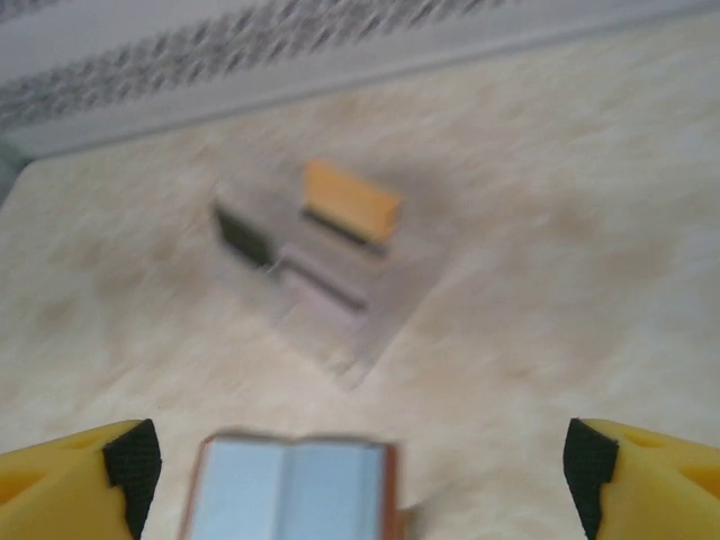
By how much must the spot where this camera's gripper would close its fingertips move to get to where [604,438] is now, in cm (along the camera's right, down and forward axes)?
(4.3, -0.6, -1.4)

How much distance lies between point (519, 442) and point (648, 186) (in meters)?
0.23

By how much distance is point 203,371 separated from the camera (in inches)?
15.69

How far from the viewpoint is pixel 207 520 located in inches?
12.61

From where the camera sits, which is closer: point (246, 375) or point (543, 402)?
point (543, 402)

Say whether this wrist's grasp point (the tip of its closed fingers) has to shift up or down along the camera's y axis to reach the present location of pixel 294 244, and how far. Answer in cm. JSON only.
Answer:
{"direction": "up", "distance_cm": 5.8}

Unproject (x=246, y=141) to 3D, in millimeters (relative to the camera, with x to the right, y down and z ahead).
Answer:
(-139, -165, 544)

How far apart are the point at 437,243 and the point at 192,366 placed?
24.7 centimetres

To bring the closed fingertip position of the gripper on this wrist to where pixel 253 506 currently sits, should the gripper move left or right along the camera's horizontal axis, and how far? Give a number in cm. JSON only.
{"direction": "left", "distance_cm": 7.7}

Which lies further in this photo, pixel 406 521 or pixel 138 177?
pixel 138 177

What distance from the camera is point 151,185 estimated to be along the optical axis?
0.56 m

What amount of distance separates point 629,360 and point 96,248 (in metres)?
0.57

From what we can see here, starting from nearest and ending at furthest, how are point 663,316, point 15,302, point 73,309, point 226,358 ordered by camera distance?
point 663,316 < point 226,358 < point 73,309 < point 15,302

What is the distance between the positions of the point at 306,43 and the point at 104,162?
0.34 m

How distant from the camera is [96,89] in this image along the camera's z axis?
599 mm

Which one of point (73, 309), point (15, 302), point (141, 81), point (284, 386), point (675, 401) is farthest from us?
point (141, 81)

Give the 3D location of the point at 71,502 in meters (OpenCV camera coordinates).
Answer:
(-0.045, 0.035, 0.068)

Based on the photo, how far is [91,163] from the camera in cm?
63.8

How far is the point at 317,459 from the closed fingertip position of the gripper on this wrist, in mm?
246

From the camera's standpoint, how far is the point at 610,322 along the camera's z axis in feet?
1.01

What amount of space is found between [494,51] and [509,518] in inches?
17.76

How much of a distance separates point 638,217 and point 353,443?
27.7 cm

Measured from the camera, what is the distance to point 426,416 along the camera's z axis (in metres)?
0.32

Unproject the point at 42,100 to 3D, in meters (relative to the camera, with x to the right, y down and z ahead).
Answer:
(-0.455, -0.249, 0.626)

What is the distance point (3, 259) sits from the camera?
0.59 m

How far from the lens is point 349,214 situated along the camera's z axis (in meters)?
0.30
